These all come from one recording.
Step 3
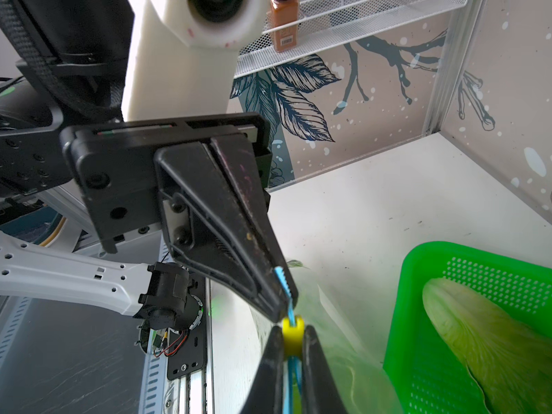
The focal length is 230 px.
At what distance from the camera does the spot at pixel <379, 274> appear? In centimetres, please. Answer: 45.5cm
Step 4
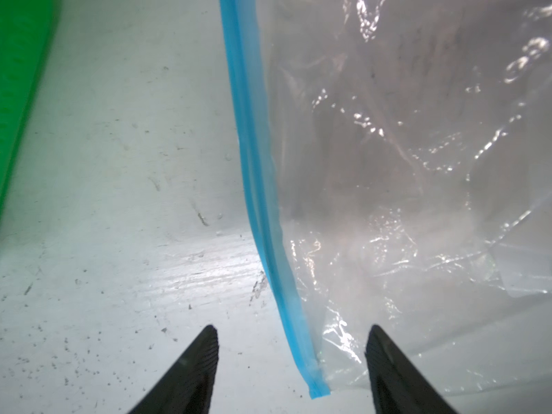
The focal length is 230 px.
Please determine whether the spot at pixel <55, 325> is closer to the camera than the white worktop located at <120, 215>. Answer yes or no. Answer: no
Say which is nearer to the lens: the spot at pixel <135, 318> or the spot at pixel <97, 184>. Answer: the spot at pixel <97, 184>
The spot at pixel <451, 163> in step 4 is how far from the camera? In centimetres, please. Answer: 12.5cm
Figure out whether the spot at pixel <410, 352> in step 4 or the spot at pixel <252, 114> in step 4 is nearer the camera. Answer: the spot at pixel <252, 114> in step 4
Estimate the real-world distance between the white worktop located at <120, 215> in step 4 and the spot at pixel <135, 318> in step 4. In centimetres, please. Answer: 6.7cm
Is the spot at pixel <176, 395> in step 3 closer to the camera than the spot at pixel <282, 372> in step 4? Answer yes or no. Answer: no
